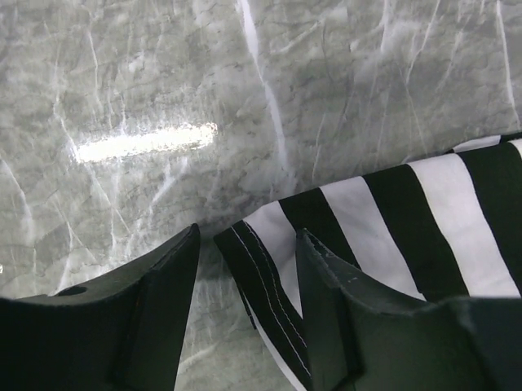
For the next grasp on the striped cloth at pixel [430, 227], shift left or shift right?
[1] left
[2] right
[2] right

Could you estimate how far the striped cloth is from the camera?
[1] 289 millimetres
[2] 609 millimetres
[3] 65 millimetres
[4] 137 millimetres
[4] 137 millimetres

